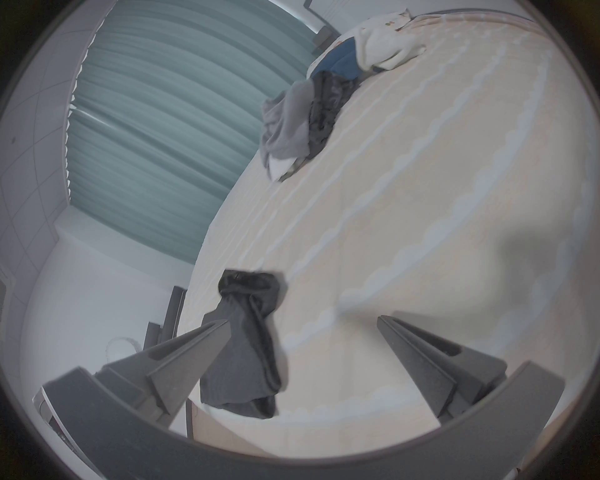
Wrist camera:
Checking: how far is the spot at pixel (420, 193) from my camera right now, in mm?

112

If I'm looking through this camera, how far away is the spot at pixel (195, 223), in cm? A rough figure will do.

188

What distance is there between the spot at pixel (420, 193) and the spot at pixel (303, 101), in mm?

295

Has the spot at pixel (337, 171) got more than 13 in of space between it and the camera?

Nope.

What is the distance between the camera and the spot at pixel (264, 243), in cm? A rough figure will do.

30

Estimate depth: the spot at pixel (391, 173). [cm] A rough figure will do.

14

